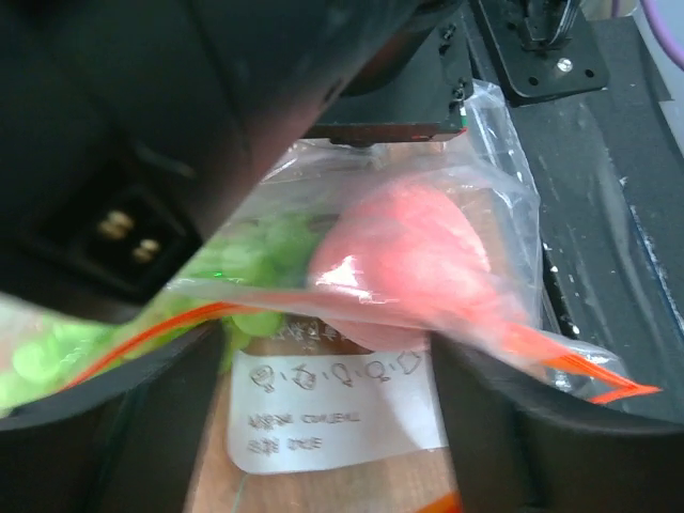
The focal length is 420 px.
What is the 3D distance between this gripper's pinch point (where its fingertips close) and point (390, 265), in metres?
0.032

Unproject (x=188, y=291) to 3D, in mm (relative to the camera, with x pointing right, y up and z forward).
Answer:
(-70, -14, 180)

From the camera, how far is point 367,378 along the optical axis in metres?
0.202

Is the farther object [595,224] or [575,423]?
[595,224]

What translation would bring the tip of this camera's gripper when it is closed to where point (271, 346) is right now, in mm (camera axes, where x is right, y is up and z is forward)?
(-28, -17, 50)

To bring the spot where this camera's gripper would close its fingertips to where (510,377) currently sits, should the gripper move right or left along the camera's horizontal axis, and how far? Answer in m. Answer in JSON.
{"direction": "right", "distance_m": 0.044}

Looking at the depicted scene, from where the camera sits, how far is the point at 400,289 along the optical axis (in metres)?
0.147

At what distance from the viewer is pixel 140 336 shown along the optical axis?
0.178 metres

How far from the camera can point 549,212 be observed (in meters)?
0.239

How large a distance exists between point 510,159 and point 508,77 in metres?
0.051

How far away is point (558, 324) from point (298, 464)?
0.154 m

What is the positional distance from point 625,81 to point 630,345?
0.170 metres

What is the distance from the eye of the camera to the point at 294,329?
200 millimetres

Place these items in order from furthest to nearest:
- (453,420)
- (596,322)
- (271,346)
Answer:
1. (596,322)
2. (271,346)
3. (453,420)

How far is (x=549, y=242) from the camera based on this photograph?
9.23 inches

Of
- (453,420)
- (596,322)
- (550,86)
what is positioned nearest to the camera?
(453,420)

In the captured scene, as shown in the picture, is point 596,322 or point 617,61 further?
point 617,61

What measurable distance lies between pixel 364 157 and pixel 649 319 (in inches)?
7.12

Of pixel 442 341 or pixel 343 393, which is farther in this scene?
pixel 343 393

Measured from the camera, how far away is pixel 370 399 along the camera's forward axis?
200mm

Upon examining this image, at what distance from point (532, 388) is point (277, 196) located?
0.505 feet

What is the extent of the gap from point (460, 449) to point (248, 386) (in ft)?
0.375

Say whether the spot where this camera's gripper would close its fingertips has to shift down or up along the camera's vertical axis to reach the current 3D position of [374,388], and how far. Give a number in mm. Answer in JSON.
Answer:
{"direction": "down", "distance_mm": 38}

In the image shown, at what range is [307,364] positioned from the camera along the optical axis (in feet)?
0.655

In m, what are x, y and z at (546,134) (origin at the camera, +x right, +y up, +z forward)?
(0.120, 0.076, 0.250)

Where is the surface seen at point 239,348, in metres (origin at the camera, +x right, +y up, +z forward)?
(-0.051, -0.042, 0.196)

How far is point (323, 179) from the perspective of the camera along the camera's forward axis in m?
0.212
